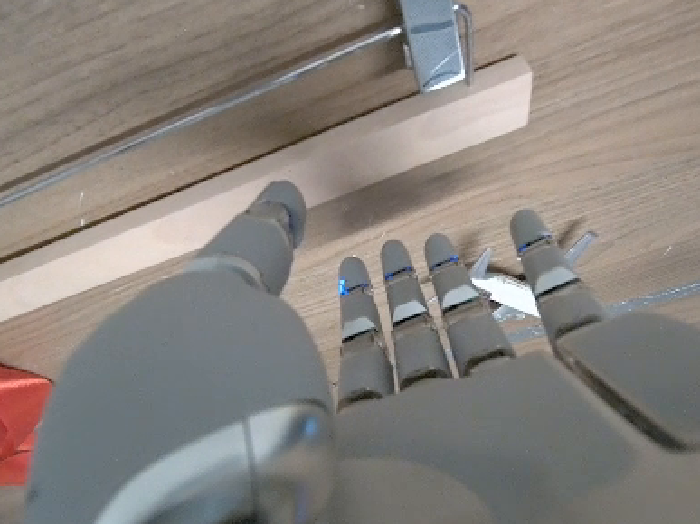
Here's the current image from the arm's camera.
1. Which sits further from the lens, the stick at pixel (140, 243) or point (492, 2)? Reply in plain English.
From the camera's viewpoint, the farther of point (492, 2) and the stick at pixel (140, 243) is the stick at pixel (140, 243).
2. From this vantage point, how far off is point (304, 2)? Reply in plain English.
The depth at point (304, 2) is 0.16 meters.
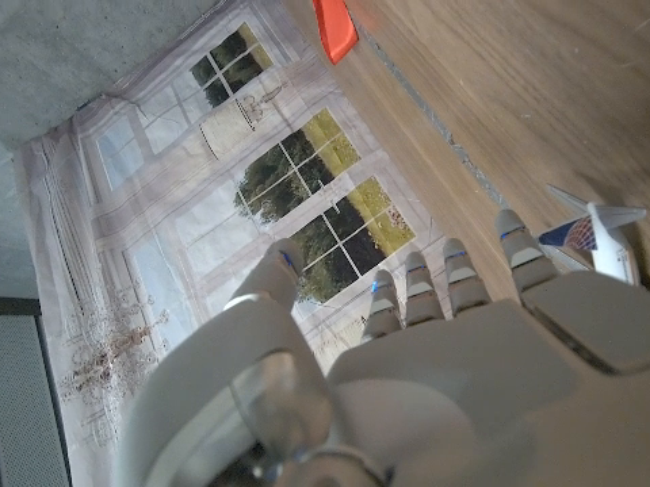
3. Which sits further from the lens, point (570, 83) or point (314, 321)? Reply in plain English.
From the camera's viewpoint, the farther of point (314, 321) and point (570, 83) is point (314, 321).
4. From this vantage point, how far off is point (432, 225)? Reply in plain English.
The depth at point (432, 225) is 0.54 meters.
